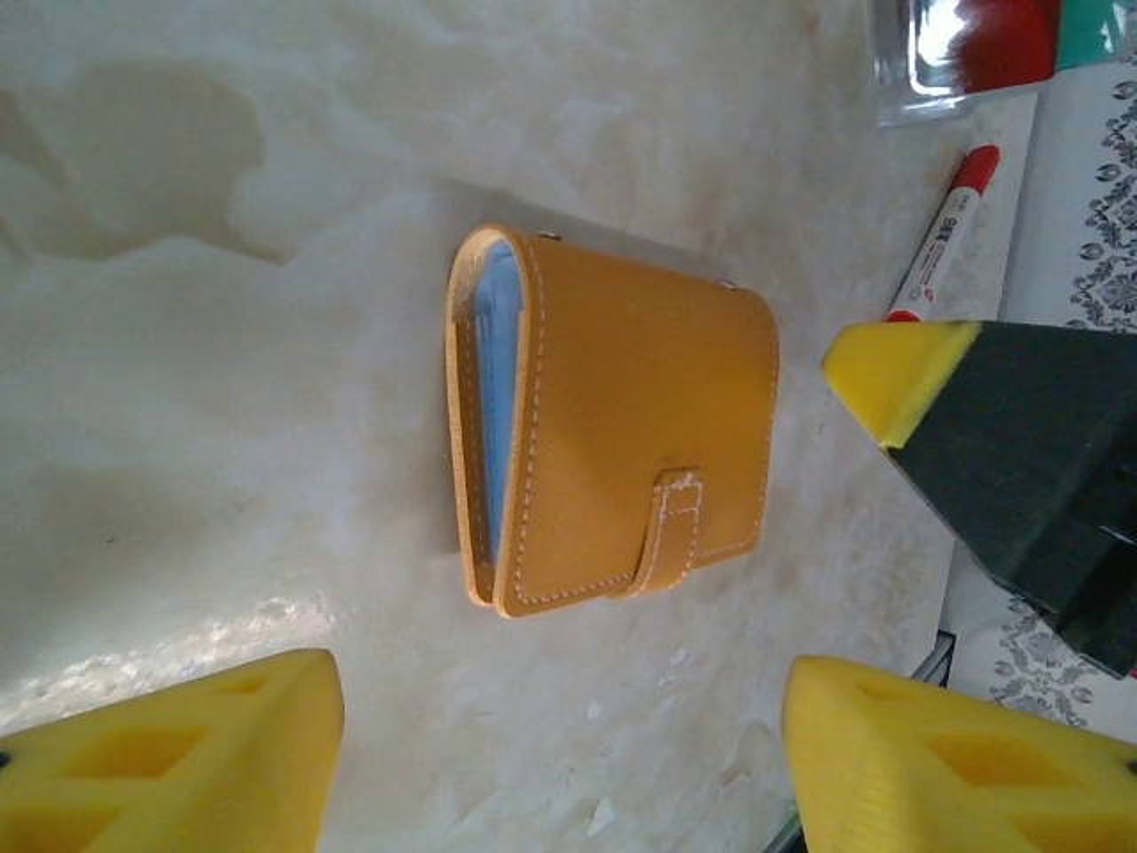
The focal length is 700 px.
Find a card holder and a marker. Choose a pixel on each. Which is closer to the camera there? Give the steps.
Card holder: at (613, 381), depth ≈ 14.3 cm
Marker: at (949, 231), depth ≈ 35.1 cm
Compare the depths: 14.3 < 35.1
Closer: card holder
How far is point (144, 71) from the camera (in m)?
0.09
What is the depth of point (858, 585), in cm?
38.7
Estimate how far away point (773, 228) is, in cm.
23.6
